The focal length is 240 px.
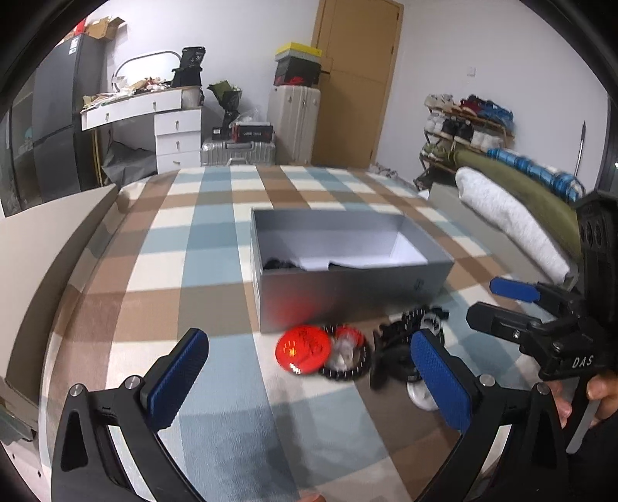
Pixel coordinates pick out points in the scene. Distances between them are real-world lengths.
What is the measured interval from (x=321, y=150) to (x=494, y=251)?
2057mm

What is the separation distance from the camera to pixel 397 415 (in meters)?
0.139

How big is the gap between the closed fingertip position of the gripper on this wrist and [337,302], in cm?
5.4

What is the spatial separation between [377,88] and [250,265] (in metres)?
2.493

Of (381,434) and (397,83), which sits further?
(397,83)

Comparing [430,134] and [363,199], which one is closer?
[363,199]

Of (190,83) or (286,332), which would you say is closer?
(286,332)

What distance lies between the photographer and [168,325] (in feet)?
0.559

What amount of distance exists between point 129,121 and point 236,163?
4.032 feet

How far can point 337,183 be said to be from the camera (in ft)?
1.734

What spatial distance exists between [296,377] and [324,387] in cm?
2.2

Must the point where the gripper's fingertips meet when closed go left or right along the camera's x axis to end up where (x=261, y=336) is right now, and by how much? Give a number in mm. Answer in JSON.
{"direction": "left", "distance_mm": 37}

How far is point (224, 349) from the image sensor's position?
0.544 feet

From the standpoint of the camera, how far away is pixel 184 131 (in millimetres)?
1260

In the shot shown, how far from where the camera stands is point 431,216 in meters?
0.469

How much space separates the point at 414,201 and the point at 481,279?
287mm

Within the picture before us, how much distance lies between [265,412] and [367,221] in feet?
0.705

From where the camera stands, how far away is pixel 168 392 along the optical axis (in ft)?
0.207

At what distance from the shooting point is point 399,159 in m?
2.013

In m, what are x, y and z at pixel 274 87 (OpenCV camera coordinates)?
(-0.272, -1.379, 1.472)

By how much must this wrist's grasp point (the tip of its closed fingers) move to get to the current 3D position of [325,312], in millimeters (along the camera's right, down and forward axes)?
(13, 3, 53)

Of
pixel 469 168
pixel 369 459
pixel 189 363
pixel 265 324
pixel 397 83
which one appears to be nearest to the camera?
pixel 189 363

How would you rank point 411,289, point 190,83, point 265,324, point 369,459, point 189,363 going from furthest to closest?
point 190,83
point 411,289
point 265,324
point 369,459
point 189,363

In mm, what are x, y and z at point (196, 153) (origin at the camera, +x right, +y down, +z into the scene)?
(-785, -773, 1398)

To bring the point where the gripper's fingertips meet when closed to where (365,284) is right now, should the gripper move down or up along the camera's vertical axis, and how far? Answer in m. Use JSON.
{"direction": "up", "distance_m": 0.020}

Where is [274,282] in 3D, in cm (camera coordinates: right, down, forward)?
(-2.2, 1.2, 15.0)

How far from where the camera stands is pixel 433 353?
84 mm
